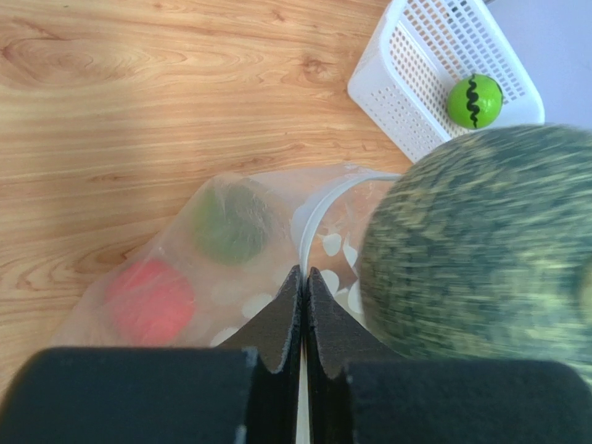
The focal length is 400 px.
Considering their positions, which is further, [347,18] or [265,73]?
[347,18]

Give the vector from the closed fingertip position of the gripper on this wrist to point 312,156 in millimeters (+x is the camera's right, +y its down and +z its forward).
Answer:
(17, -99, 337)

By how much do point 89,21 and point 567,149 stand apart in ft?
1.274

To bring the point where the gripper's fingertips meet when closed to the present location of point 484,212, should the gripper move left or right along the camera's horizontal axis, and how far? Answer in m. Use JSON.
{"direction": "right", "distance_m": 0.051}

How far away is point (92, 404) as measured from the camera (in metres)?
0.031

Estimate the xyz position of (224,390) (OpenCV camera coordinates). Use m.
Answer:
(-0.006, 0.013, 0.032)

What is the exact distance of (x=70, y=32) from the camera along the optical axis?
0.346 meters

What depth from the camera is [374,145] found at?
55.5 cm

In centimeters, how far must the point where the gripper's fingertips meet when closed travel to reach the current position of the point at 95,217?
25.6

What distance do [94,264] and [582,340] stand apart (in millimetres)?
334

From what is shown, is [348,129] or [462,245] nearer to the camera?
[462,245]

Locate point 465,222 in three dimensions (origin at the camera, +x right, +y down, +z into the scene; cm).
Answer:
(4.9, 0.0, 11.5)

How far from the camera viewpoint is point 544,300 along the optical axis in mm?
102

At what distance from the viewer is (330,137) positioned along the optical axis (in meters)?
0.509

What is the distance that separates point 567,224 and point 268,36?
440 millimetres

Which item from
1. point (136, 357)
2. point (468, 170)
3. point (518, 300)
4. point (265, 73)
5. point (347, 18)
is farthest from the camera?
point (347, 18)

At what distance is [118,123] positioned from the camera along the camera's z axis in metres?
0.359

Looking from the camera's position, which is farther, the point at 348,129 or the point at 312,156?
the point at 348,129

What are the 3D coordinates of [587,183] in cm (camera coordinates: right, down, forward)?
(8.1, -1.1, 10.8)

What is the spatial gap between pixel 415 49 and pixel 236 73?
34.2 cm

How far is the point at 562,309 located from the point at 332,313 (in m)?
0.060

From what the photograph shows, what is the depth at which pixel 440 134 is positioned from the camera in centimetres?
46.8

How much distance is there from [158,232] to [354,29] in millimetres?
403

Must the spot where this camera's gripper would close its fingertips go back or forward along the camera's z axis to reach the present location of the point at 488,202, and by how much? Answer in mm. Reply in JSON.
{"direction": "back", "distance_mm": 34}

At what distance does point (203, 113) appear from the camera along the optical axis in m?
0.410

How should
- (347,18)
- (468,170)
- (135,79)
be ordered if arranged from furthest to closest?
(347,18), (135,79), (468,170)

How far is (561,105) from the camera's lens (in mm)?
663
